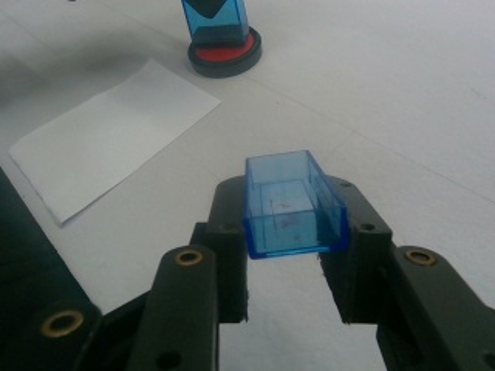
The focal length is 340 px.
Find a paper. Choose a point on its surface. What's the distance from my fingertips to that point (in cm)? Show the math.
Where the fingertips would meet: pixel (279, 204), depth ≈ 11.2 cm
Paper: pixel (79, 155), depth ≈ 26.8 cm
Ahead = object depth - fingertip depth = 26.8 - 11.2 = 15.6 cm
Right of the fingertips ≈ -14.8 cm
Down from the fingertips ≈ -3.0 cm
Total distance = sqrt(ahead^2 + right^2 + down^2) = sqrt(15.6^2 + (-14.8)^2 + (-3.0)^2) = 21.7 cm
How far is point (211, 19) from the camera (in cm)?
27.9
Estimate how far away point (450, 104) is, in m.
0.243
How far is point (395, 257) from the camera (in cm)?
7.1
